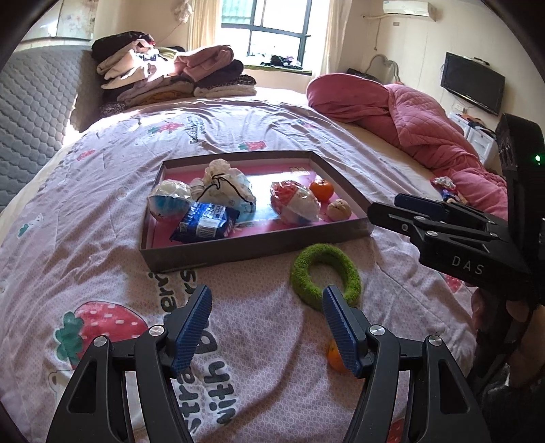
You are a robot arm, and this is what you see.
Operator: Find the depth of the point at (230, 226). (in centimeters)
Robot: It's 25.0 centimeters away.
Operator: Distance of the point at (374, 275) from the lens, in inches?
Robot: 9.0 inches, roughly.
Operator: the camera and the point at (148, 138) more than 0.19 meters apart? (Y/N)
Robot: Y
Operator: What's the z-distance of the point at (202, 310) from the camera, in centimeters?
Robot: 10.0 centimeters, roughly.
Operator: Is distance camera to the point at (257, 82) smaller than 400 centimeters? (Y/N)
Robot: Y
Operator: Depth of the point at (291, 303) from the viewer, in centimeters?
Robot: Maybe 19.4 centimeters.
